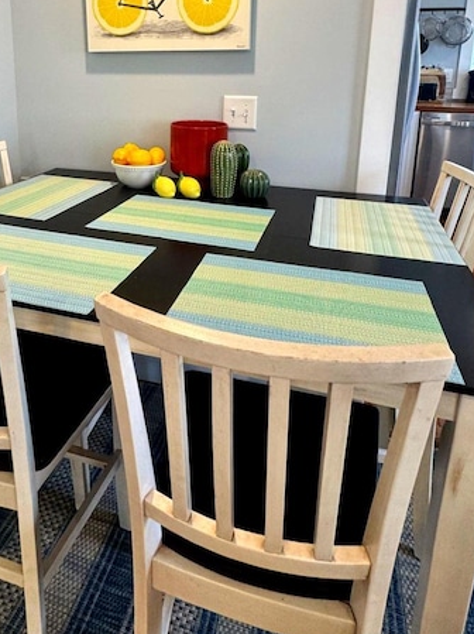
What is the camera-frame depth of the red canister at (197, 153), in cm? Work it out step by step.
Edge pixels: (200, 119), (200, 181)
Actual size across the line of sight: about 20.7 cm
Size in pixels = 181 - 119 = 62 px
Focal length: about 540 px
Depth = focal length * actual size / size in pixels = 540 * 20.7 / 62 = 180.3 cm
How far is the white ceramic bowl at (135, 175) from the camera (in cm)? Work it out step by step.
Edge pixels: (113, 167), (163, 168)
Actual size across the line of sight: about 16.6 cm
Size in pixels = sqrt((163 - 113)^2 + (168 - 167)^2) = 50 px
Depth = focal length * actual size / size in pixels = 540 * 16.6 / 50 = 179.3 cm
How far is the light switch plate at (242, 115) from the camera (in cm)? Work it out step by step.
Edge pixels: (240, 95), (240, 130)
Actual size across the line of sight: about 12.3 cm
Size in pixels = 130 - 95 = 35 px
Depth = focal length * actual size / size in pixels = 540 * 12.3 / 35 = 189.8 cm
